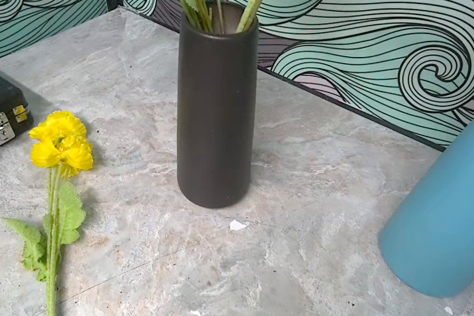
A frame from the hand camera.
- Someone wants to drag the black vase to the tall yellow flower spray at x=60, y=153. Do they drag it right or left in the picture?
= left
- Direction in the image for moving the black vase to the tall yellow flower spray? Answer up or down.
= down
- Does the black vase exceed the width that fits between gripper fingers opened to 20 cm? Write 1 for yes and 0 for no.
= 0
